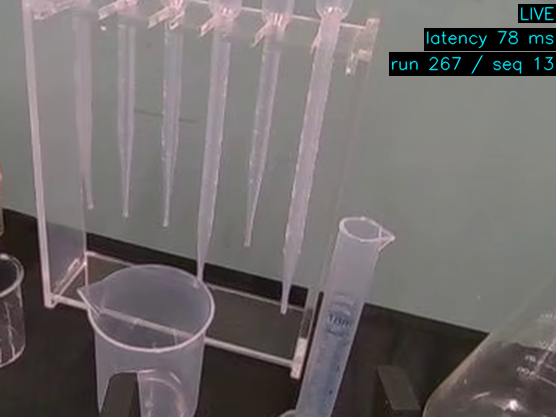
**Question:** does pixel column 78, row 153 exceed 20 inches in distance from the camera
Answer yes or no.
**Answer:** No

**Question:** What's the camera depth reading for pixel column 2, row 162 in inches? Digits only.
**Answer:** 28.6

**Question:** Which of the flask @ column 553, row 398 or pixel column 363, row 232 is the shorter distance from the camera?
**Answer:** pixel column 363, row 232

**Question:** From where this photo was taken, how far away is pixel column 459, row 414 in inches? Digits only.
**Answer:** 12.2

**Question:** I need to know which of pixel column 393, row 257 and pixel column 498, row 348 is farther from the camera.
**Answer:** pixel column 393, row 257

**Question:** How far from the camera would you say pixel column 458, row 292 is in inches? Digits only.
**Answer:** 26.4

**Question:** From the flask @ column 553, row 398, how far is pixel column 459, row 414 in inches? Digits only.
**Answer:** 1.7

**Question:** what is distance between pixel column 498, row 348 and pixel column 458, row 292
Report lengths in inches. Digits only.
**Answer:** 15.6

